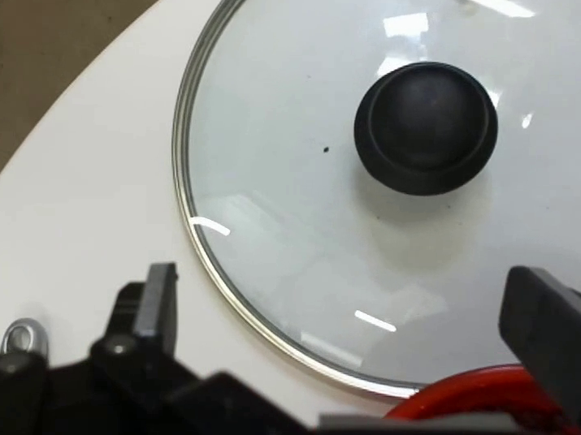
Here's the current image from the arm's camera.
The distance between the camera and the spot at pixel (150, 39) comes out to three hundred thirty-three millimetres.
In this image, the depth of the spot at pixel (265, 191) is roughly three hundred fourteen millimetres.
In terms of distance to the camera, between the spot at pixel (405, 303) and the spot at pixel (482, 385) the larger belongs to the spot at pixel (405, 303).
